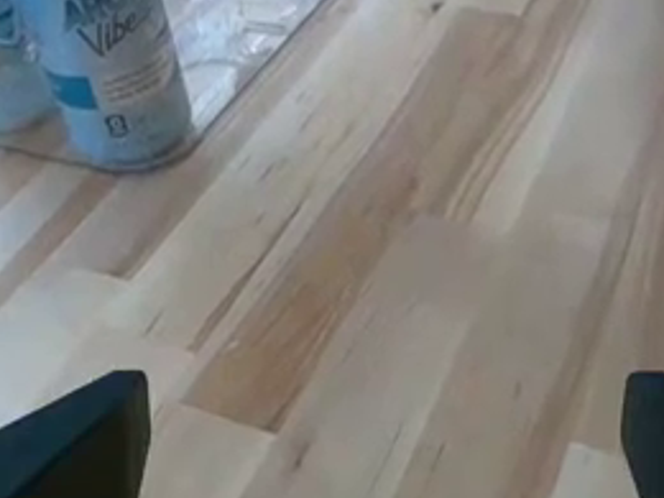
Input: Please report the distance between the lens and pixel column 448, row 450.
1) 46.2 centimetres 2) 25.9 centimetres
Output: 2
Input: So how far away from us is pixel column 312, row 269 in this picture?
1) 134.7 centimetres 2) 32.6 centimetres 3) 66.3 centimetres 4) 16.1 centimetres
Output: 2
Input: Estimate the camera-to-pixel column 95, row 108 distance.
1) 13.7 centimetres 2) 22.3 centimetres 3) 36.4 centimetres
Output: 3
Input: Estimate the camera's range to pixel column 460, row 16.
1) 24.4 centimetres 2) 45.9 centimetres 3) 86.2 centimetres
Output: 2
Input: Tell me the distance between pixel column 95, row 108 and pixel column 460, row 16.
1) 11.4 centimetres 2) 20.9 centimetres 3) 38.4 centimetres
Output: 2
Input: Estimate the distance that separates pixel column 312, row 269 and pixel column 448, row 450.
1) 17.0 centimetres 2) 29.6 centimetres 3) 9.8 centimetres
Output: 3
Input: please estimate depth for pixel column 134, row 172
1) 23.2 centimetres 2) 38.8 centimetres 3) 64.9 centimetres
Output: 2
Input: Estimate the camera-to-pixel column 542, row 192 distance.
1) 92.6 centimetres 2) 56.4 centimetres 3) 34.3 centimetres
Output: 3
